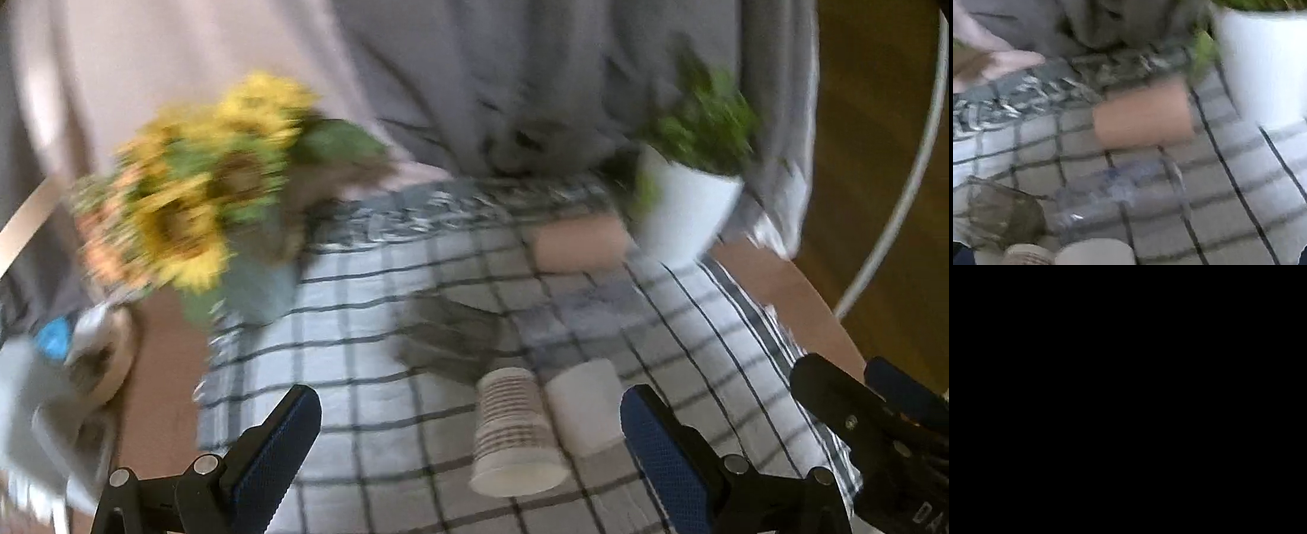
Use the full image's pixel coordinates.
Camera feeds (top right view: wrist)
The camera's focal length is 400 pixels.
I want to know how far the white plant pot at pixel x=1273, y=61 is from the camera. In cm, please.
37.8 cm
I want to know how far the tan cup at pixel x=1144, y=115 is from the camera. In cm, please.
42.7 cm
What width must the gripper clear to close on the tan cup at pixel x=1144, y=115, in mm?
66 mm
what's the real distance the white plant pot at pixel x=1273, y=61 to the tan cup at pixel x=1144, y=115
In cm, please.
14.8 cm
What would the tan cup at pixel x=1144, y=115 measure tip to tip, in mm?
111 mm
